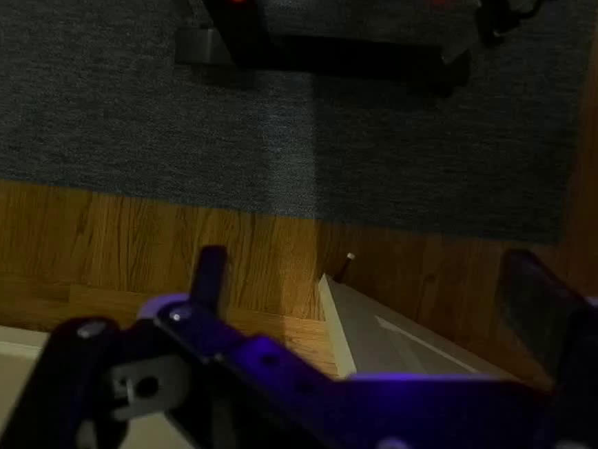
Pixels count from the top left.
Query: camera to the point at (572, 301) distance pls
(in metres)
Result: around 0.131 m
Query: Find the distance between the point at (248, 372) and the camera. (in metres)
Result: around 0.088 m
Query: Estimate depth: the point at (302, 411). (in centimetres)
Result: around 7.9 cm
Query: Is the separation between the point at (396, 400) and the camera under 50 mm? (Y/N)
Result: N
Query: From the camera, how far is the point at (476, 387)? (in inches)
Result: around 3.9 in
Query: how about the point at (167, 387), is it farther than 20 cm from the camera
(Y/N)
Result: N
